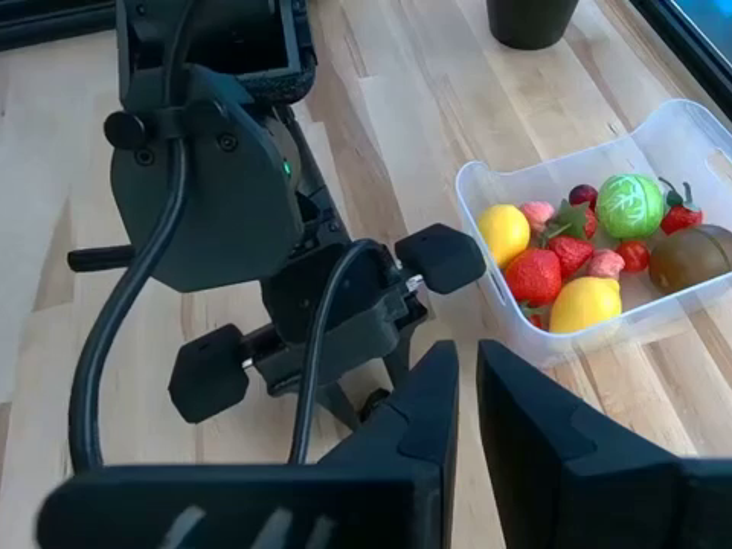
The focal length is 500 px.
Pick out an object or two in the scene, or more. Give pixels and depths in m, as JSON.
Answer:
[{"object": "produce", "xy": [598, 252], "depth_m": 0.343}]

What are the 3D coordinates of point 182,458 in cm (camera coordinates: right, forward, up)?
(-12.0, 34.2, -12.2)

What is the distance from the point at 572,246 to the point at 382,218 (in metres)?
0.157

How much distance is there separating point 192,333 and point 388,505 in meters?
0.378

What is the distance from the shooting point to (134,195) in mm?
186

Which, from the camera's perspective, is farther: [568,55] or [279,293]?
[568,55]

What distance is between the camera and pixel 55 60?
587 millimetres

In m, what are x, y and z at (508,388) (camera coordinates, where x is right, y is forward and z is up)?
(0.023, 0.078, -0.018)

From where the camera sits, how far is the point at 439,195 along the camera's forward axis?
1.389ft

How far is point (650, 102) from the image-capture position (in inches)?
17.56

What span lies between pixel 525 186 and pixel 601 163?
74 mm

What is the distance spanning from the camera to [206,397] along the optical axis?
25.9 centimetres

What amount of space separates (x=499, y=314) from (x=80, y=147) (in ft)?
1.414

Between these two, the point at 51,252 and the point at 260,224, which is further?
the point at 51,252

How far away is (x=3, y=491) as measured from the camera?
349 millimetres

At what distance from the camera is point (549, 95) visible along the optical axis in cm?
46.7

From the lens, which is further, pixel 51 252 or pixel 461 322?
pixel 51 252

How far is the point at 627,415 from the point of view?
1.019 ft
